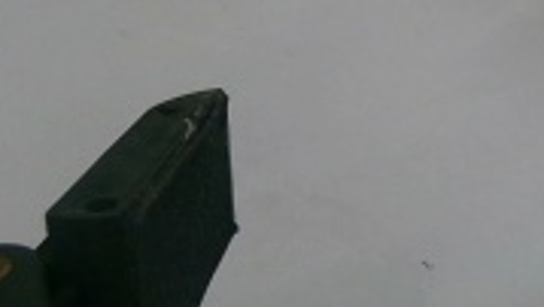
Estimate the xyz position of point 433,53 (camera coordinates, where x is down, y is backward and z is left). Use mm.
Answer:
(-43, -273, -69)

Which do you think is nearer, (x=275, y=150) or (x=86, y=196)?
(x=86, y=196)

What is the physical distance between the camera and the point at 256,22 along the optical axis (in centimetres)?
30.7

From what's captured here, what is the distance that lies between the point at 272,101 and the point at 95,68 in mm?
84

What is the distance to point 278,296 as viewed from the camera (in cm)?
20.9

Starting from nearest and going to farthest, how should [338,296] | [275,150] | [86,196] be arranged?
1. [86,196]
2. [338,296]
3. [275,150]

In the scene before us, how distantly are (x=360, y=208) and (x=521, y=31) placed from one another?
0.383 ft

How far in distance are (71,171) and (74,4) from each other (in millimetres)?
115

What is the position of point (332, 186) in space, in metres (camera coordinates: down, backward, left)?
(0.011, -0.233, -0.022)

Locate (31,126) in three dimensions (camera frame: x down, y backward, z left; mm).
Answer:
(-12, -280, 93)

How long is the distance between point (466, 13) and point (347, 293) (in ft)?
0.49

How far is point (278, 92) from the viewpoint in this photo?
0.27 meters

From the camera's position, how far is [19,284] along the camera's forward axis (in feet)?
0.22

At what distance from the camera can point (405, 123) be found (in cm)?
24.9

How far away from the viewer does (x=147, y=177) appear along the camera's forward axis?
0.08 meters

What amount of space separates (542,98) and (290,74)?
10.4 cm

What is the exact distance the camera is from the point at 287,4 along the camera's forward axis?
12.34 inches

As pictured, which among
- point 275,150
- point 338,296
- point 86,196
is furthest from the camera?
point 275,150

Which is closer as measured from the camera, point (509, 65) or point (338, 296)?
point (338, 296)

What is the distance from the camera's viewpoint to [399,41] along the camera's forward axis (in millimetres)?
282

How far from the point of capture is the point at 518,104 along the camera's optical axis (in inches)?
9.65

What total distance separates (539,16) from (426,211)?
12.1 cm
